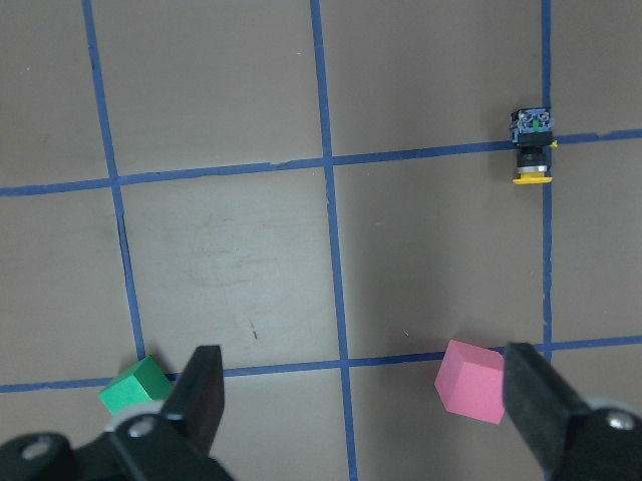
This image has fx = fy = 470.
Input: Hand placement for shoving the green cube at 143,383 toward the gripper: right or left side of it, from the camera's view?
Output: left
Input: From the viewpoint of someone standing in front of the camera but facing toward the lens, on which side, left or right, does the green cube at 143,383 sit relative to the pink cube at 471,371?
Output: right
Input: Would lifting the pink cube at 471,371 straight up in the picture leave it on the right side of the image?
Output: yes
